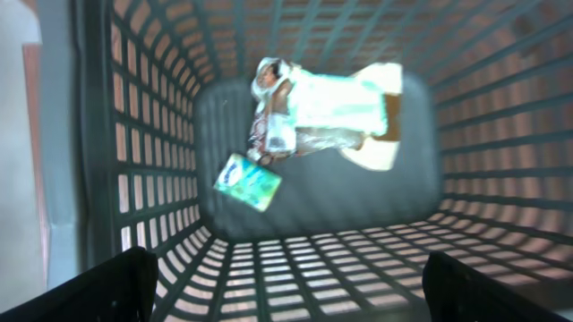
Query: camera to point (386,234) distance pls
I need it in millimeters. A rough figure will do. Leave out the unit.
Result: 379
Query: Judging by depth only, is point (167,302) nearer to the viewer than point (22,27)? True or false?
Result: true
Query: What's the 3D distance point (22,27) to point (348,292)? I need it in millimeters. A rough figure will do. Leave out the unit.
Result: 508
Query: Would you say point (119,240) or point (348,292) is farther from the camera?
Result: point (348,292)
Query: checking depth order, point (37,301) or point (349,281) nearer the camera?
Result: point (37,301)
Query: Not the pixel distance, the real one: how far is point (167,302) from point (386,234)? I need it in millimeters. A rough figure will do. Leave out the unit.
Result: 272
